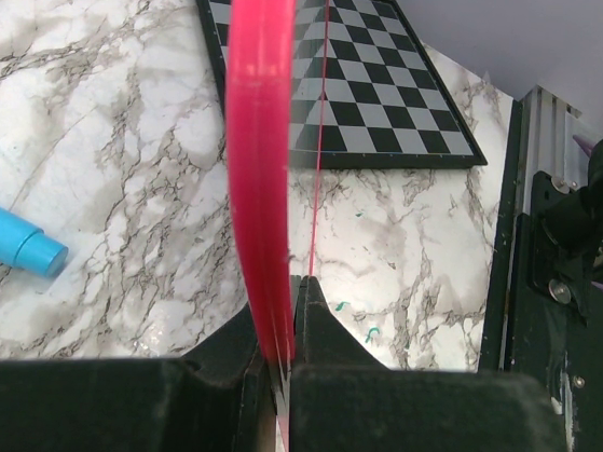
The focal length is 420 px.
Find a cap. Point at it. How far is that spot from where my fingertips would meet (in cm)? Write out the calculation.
Where the fingertips would meet: pixel (288, 288), depth ≈ 14.9 cm
Cap: pixel (41, 256), depth ≈ 27.7 cm
Ahead = object depth - fingertip depth = 27.7 - 14.9 = 12.8 cm
Right of the fingertips ≈ -16.9 cm
Down from the fingertips ≈ -0.5 cm
Straight-line distance = √(ahead² + right² + down²) = √(12.8² + (-16.9)² + (-0.5)²) = 21.2 cm
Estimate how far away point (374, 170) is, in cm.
46.6
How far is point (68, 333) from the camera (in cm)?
28.1
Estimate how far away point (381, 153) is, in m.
0.453
